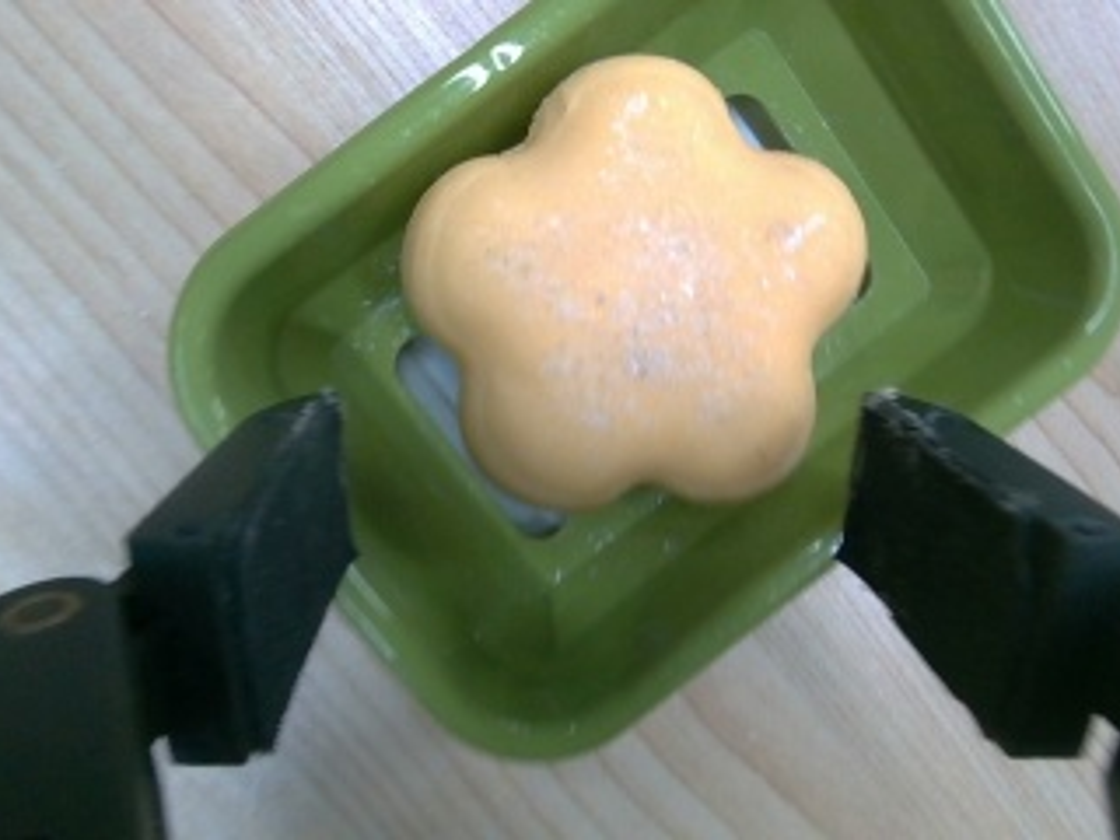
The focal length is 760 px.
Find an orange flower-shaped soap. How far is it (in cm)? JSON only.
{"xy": [631, 278], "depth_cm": 7.9}
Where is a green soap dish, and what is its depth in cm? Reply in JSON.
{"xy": [1023, 211], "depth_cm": 11.3}
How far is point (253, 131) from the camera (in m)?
0.13
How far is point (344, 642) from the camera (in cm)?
14.6
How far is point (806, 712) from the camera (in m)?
0.15
